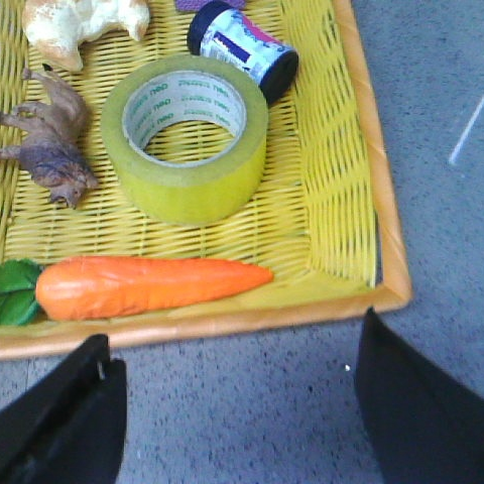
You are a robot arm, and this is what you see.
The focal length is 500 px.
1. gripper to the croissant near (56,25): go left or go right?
left
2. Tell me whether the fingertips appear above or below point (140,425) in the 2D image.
above
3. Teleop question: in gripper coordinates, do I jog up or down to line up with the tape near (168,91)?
up
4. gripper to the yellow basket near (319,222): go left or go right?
right
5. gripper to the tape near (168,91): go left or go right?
left
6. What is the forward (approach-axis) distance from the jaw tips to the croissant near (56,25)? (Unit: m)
0.31
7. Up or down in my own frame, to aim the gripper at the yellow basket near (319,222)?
down
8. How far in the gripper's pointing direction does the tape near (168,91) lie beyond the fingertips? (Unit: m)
0.27
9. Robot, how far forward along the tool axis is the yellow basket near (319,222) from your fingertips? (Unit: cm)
21
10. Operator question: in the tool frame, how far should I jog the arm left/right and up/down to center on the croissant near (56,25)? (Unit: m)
0.13 left; 0.08 up
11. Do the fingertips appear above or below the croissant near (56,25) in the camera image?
below
